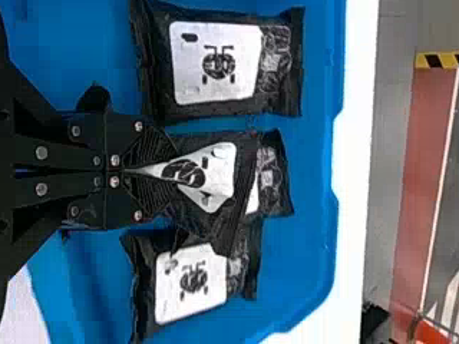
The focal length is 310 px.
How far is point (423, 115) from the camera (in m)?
2.46
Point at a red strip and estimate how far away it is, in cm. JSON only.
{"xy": [433, 80], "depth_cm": 243.6}
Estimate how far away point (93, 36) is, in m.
0.20
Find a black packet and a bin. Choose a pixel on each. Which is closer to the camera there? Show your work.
Black packet: at (224, 70), depth: about 23.1 cm
Bin: at (72, 49), depth: about 19.0 cm
Comparison: 19.0 < 23.1
Answer: bin
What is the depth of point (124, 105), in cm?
21.8
